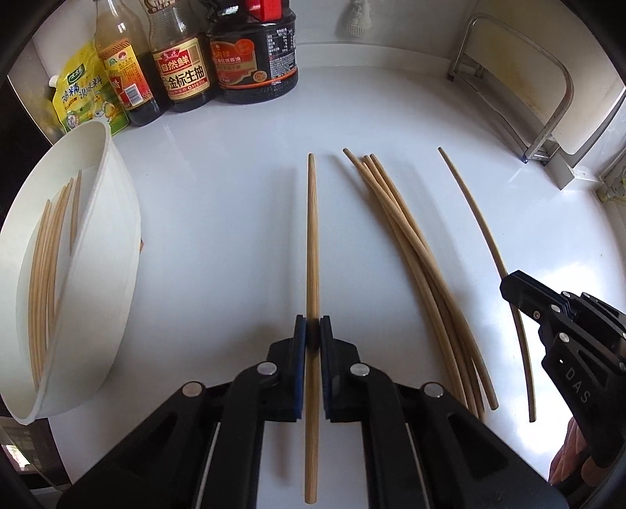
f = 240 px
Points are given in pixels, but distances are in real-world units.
> how far is it the spot at <364, 190> to the spot at <148, 210>
About 191mm
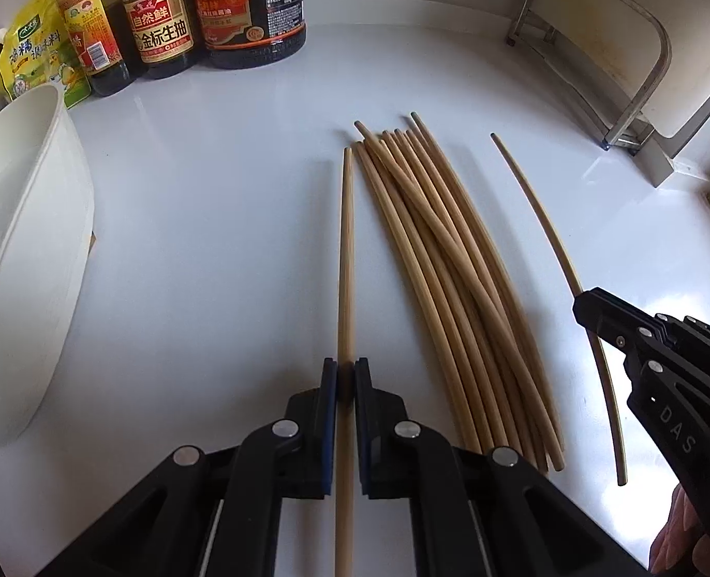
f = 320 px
> how far is it the spot at <108, 294> to the spot at <530, 431>
About 240mm
